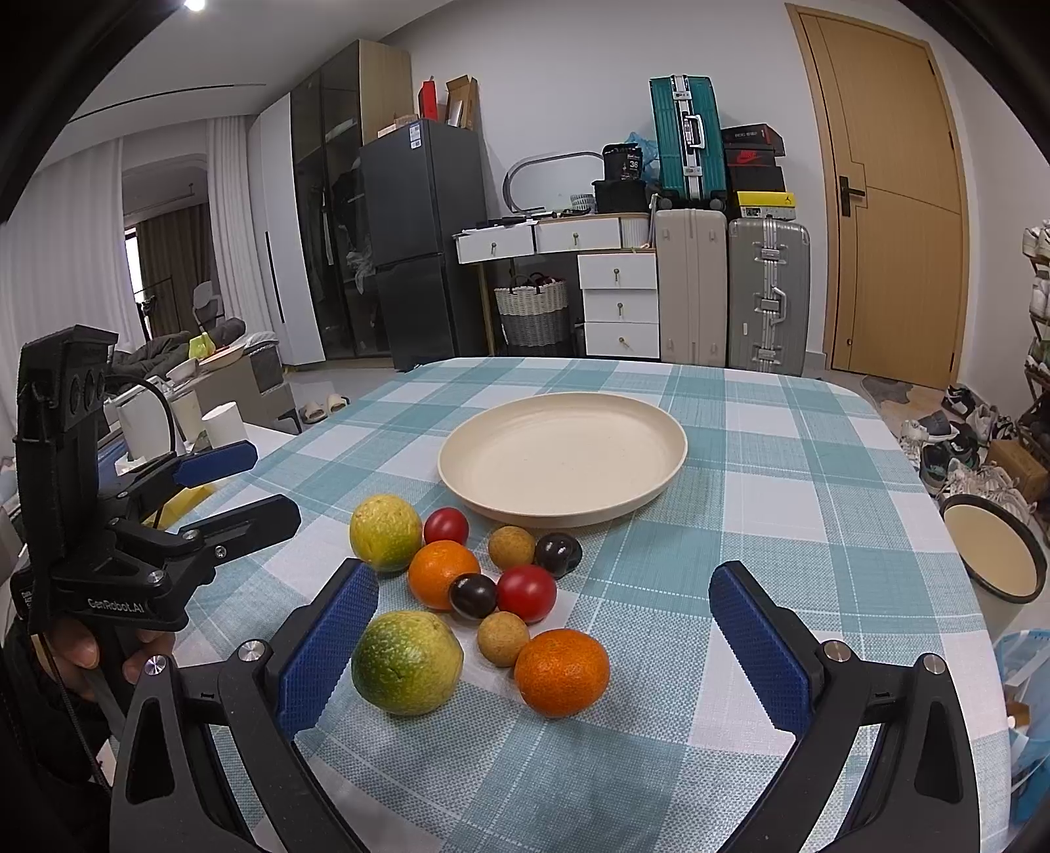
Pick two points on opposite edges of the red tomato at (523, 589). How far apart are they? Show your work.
Actual size ≈ 3.1 cm
Endpoints: (499, 578), (553, 604)
Apparent size = √((553 - 499)² + (604 - 578)²) = 60 px
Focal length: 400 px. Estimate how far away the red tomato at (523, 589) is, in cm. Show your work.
Depth = focal length × actual size / apparent size = 400 × 3.1 / 60 = 20.7 cm
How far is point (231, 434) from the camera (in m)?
0.562
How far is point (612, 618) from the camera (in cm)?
20.0
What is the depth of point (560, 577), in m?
0.226
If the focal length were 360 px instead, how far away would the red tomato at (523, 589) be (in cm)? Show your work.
Depth = focal length × actual size / apparent size = 360 × 3.1 / 60 = 18.6 cm
